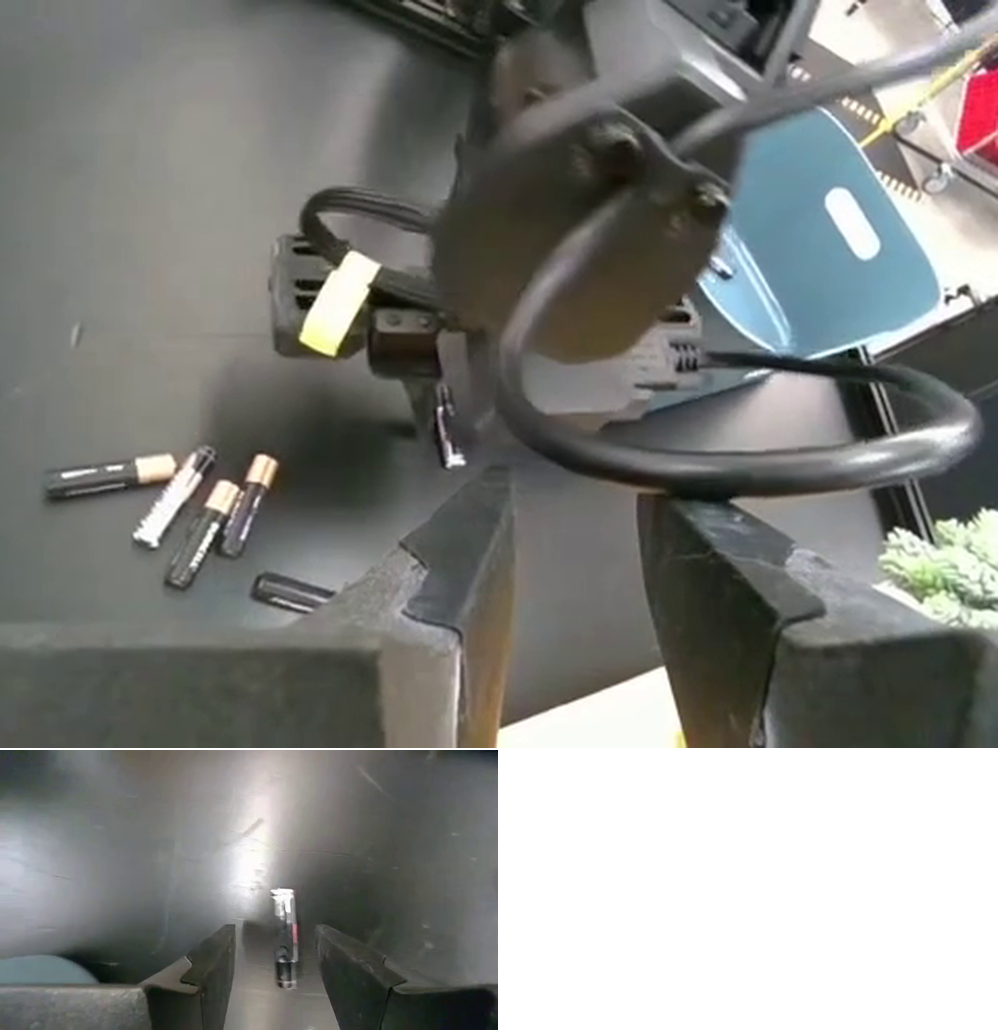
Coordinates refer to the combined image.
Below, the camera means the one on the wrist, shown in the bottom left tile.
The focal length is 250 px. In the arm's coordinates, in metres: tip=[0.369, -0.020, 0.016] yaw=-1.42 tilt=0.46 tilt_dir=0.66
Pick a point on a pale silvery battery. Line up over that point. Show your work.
Pale silvery battery: pixel (283, 917)
Spot straight below the gripper: (279, 933)
Offset right in the image: about 0.002 m
Offset up in the image: about 0.008 m
Image right, in the arm's axes = (cos(yaw), sin(yaw)) = (cos(-1.42), sin(-1.42)) = (0.150, -0.989)
Image up, in the arm's axes = (-sin(yaw), cos(yaw)) = (0.989, 0.150)
Move = offset right * image right + offset up * image up = 0.002 * (0.150, -0.989) + 0.008 * (0.989, 0.150) = (0.008, -0.001) m
Target = tip + move = (0.369, -0.020) + (0.008, -0.001) = (0.377, -0.021) m
Distance to move = sqrt(0.008^2 + (-0.001)^2) = 0.008 m
Already lined up (within 0.02 m)? 0.008 < 0.02, so yes
